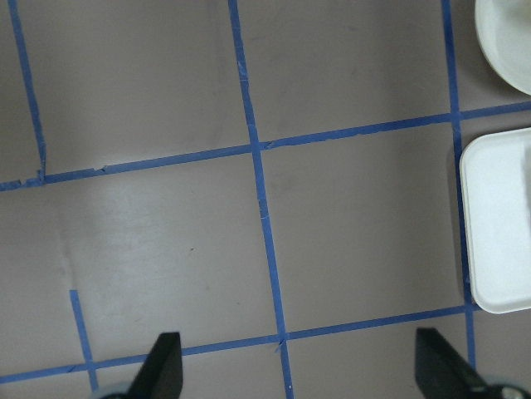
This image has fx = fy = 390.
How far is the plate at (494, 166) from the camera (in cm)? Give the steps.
Physical span ≈ 22.2 cm
Opposite edges: (495, 134), (495, 312)
Span in the image = 312 − 134 = 178 px
Distance from the camera = focal length × physical span / span in the image = 390 × 22.2 / 178 = 48.6 cm
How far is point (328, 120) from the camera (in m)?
0.453
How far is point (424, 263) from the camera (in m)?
0.479
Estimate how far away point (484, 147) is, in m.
0.459
